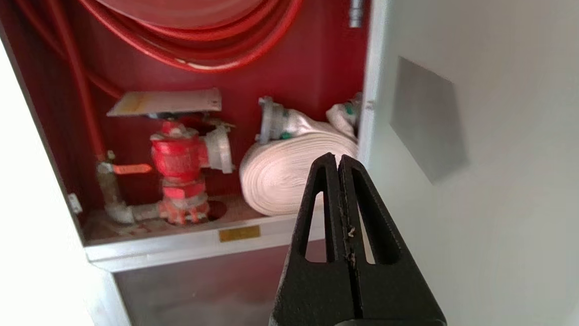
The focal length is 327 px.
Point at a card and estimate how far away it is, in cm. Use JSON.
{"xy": [165, 103], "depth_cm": 64.5}
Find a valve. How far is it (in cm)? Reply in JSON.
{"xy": [180, 159], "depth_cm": 66.8}
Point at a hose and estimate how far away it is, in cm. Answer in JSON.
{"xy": [287, 171], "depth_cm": 71.7}
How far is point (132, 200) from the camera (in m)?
0.752
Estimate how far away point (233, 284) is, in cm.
79.9
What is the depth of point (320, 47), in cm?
72.7
